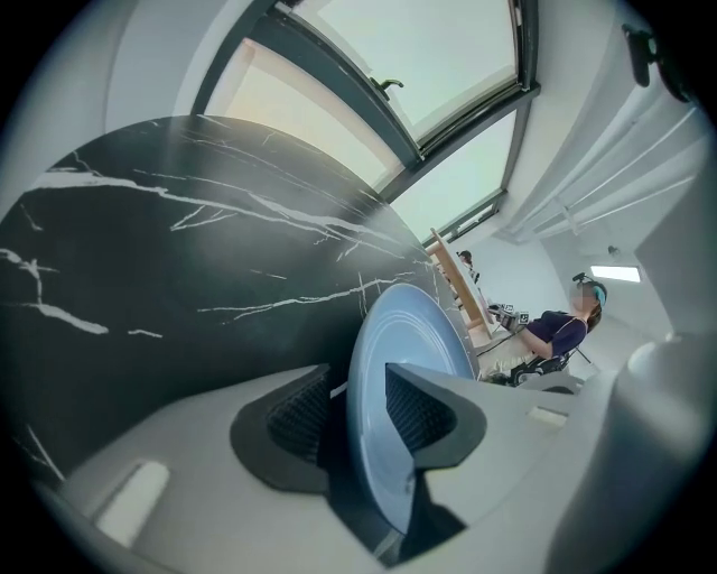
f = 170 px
<question>Quick sanity check: point (258, 377) more than 2 inches out from the camera? Answer yes or no.</question>
<answer>Yes</answer>
<question>Is it the case that point (503, 289) lies farther from the camera than point (453, 276)? Answer yes or no.</question>
<answer>Yes</answer>
<question>How far does the camera sit from point (328, 336) (inches)? Tell me briefly.</question>
<answer>Point (328, 336) has a depth from the camera of 4.8 inches.</answer>
